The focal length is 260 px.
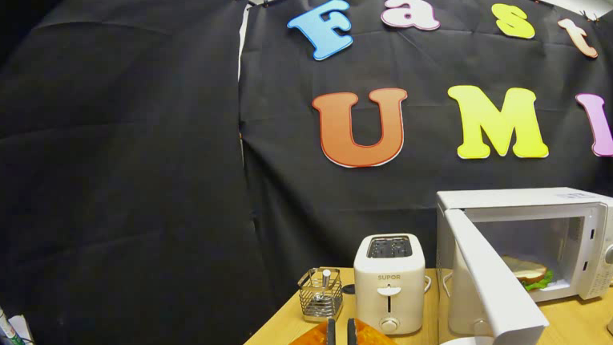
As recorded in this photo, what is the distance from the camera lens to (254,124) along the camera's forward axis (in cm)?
83.0

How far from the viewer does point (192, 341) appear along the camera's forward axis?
1.794 feet

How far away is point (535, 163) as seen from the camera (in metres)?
0.581

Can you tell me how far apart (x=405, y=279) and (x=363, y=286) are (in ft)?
0.215

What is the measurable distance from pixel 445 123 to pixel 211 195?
738mm

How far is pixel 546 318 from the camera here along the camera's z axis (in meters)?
0.225

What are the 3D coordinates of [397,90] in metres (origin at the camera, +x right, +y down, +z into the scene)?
(0.274, -0.308, 0.748)

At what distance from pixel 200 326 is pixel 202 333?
1.04 inches

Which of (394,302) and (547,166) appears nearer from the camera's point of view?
(394,302)

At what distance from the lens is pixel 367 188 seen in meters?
0.741

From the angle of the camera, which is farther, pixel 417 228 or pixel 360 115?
pixel 360 115

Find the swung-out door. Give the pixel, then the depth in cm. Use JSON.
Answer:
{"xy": [496, 304], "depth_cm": 8.5}

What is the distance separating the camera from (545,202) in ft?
0.929

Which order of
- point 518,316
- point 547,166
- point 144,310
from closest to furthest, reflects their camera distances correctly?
point 518,316 < point 144,310 < point 547,166

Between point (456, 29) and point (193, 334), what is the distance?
1444 millimetres

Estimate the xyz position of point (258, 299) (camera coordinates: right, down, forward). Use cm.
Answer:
(-17.9, 47.3, 75.6)

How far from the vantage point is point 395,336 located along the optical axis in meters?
0.322

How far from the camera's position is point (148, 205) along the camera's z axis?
0.566 meters
